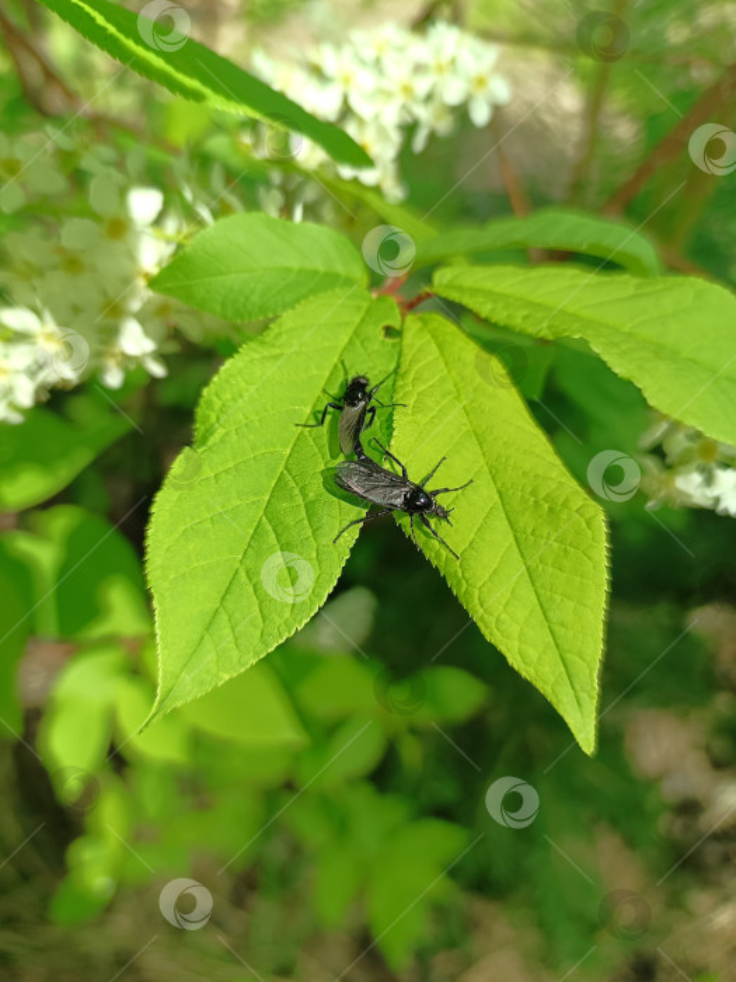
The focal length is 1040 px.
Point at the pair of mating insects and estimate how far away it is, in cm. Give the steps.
Position in the image: (376, 474)
Endpoints: (337, 401), (456, 559)
Size in the image = √((456 − 337)² + (559 − 401)²) = 198 px
Physical size ≈ 2.2 cm
Depth = focal length × physical size ÷ size in the image = 1040 × 2.2 ÷ 198 = 11.6 cm
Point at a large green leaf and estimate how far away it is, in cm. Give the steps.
Position in the image: (506, 516)
Endpoints: (422, 319), (590, 748)
Size in the image = √((590 − 422)² + (748 − 319)²) = 461 px
Physical size ≈ 4.7 cm
Depth = focal length × physical size ÷ size in the image = 1040 × 4.7 ÷ 461 = 10.6 cm
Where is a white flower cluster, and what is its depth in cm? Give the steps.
Position in the image: (391, 93)
Endpoints: (276, 87), (501, 76)
Size in the image = √((501 − 276)² + (87 − 76)²) = 225 px
Physical size ≈ 4.0 cm
Depth = focal length × physical size ÷ size in the image = 1040 × 4.0 ÷ 225 = 18.5 cm
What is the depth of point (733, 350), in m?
0.113
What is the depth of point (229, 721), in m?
0.181
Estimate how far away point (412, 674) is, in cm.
22.6
